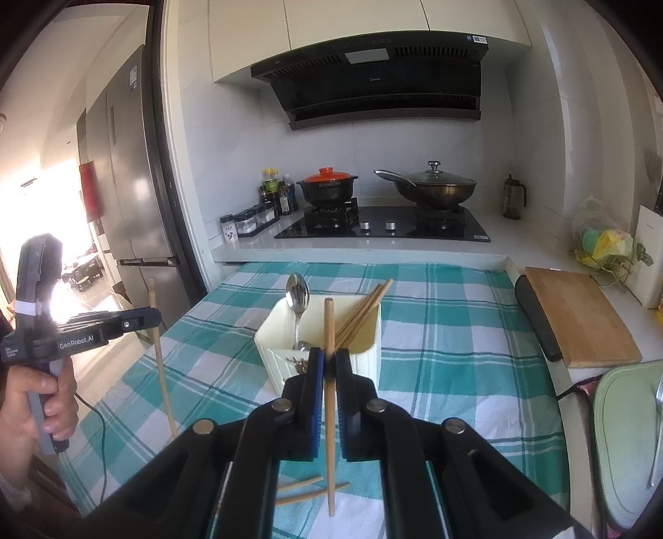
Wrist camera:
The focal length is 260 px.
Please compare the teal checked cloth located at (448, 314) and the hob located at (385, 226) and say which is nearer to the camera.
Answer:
The teal checked cloth, by the look of it.
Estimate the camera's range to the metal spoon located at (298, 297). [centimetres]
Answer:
39.6 cm or so.
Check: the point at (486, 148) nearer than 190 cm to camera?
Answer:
yes
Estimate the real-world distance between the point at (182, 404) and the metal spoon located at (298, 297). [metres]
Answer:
Just about 0.295 m.
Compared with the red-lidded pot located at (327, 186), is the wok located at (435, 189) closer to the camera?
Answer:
yes
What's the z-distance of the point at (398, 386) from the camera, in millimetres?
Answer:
368 mm from the camera.
